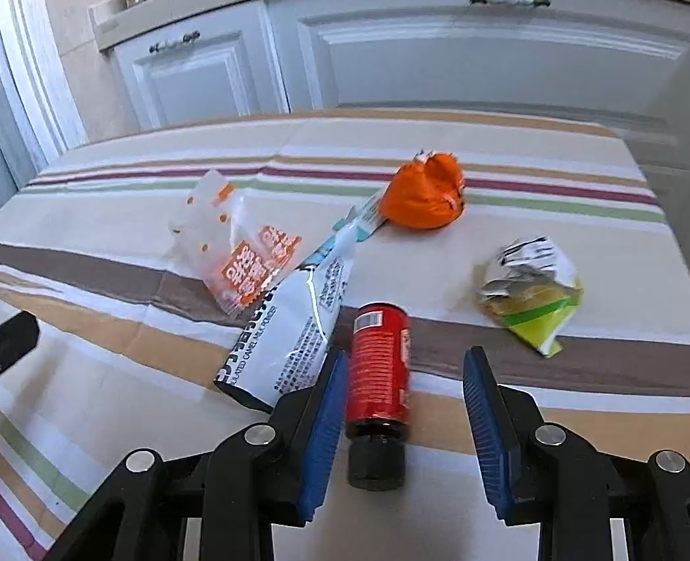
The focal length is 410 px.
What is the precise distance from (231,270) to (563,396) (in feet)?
0.542

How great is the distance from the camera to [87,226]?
0.313 meters

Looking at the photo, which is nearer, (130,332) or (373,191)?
(130,332)

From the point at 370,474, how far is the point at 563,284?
3.86 inches

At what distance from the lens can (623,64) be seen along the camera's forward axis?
1.497ft

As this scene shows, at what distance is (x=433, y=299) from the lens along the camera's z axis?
188mm

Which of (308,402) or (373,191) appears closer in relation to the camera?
(308,402)

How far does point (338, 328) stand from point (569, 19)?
1.905ft

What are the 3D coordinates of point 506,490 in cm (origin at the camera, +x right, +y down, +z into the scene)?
(2.9, 4.1, 6.5)

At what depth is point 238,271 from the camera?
0.671ft

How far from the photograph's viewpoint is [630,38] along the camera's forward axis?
42.0 centimetres

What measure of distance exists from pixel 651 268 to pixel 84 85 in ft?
3.129

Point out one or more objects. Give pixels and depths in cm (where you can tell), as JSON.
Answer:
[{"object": "slim teal-and-white packet", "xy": [366, 222]}, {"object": "small red bottle", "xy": [380, 371], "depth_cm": 14.2}, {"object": "striped tablecloth", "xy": [636, 432], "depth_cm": 11.7}, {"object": "white-and-black printed pouch", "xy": [291, 344], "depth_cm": 15.1}, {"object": "crumpled orange wrapper", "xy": [424, 194], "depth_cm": 20.2}]

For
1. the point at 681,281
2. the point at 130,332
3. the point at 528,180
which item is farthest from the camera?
the point at 528,180

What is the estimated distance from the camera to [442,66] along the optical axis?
1.848 feet

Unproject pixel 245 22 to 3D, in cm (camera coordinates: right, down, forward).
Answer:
(-18.5, -42.9, 57.7)

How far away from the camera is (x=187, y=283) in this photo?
229mm

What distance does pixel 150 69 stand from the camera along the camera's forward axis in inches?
26.89
